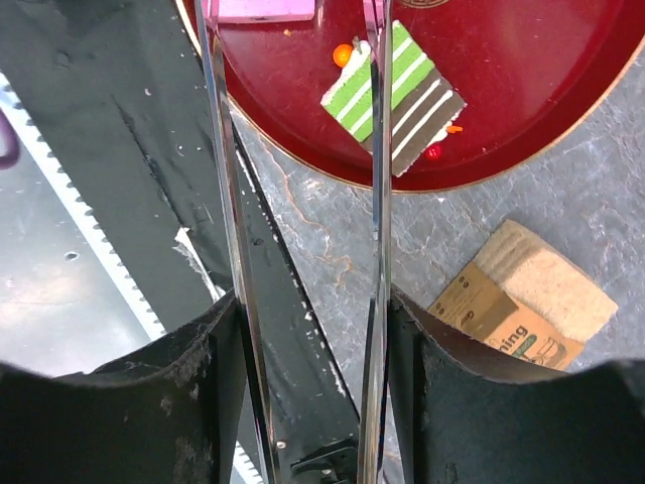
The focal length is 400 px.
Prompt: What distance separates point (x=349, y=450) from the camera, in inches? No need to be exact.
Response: 15 inches.

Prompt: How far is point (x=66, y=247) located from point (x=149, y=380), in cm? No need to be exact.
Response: 27 centimeters.

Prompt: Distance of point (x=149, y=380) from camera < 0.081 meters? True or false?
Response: True.

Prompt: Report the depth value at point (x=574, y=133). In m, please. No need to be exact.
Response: 0.30 meters.

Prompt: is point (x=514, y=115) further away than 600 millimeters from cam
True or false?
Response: False.

